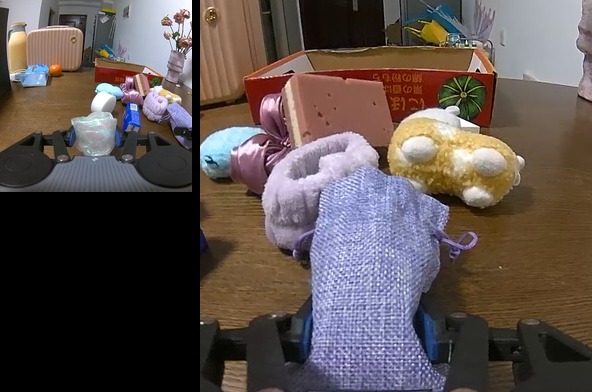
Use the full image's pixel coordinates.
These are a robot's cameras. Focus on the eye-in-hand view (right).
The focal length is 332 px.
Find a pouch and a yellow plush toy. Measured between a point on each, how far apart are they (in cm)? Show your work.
Pouch: pixel (372, 258), depth: about 12.2 cm
Yellow plush toy: pixel (452, 164), depth: about 23.4 cm
Gap in the image plane: about 8.2 cm
Depth gap = 23.4 - 12.2 = 11.2 cm
Total distance = sqrt(gap in the image plane^2 + depth gap^2) = sqrt(8.2^2 + 11.2^2) = 13.9 cm
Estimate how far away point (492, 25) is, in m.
1.729
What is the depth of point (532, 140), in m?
0.352
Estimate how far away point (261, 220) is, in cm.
25.8
